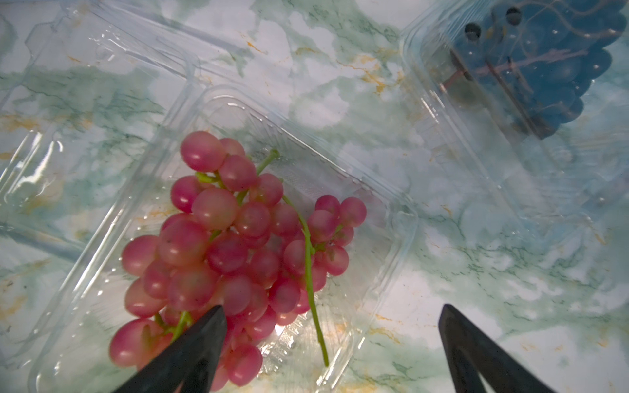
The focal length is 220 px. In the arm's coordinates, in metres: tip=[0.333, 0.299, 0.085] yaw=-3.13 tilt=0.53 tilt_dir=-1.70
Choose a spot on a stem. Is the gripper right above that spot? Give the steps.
Stem: pixel (306, 231)
Going straight down, the gripper lands at: (322, 285)
Offset right in the picture ≈ -0.010 m
Offset up in the picture ≈ 0.032 m
Picture right, in the arm's axes = (cos(yaw), sin(yaw)) = (cos(-3.13), sin(-3.13)) = (-1.000, -0.012)
Picture up, in the arm's axes = (-sin(yaw), cos(yaw)) = (0.012, -1.000)
Move = offset right * picture right + offset up * picture up = -0.010 * (-1.000, -0.012) + 0.032 * (0.012, -1.000) = (0.010, -0.032) m
Target = tip + move = (0.333, 0.299) + (0.010, -0.032) = (0.343, 0.267) m
Length of the move = sqrt(0.010^2 + (-0.032)^2) = 0.034 m
Lined up (within 0.02 m)? 0.034 >= 0.02, so no
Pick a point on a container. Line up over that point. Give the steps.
Container: pixel (516, 70)
Going straight down, the gripper lands at: (322, 285)
Offset right in the picture ≈ 0.118 m
Offset up in the picture ≈ 0.125 m
Picture right, in the arm's axes = (cos(yaw), sin(yaw)) = (cos(-3.13), sin(-3.13)) = (-1.000, -0.012)
Picture up, in the arm's axes = (-sin(yaw), cos(yaw)) = (0.012, -1.000)
Move = offset right * picture right + offset up * picture up = 0.118 * (-1.000, -0.012) + 0.125 * (0.012, -1.000) = (-0.116, -0.126) m
Target = tip + move = (0.333, 0.299) + (-0.116, -0.126) = (0.217, 0.173) m
Length of the move = sqrt((-0.116)^2 + (-0.126)^2) = 0.171 m
Lined up already (within 0.02 m)? 0.171 >= 0.02, so no
